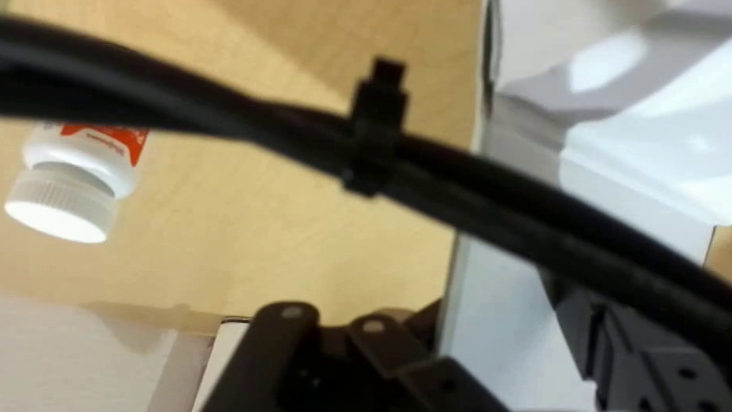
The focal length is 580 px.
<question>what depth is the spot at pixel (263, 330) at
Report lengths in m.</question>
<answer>0.119m</answer>
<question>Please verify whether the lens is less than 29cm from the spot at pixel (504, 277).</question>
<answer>Yes</answer>
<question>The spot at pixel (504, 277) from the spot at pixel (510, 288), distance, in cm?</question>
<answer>0.4cm</answer>
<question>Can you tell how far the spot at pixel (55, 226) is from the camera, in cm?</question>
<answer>28.8cm</answer>
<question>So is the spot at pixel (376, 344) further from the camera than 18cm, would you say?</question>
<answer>No</answer>
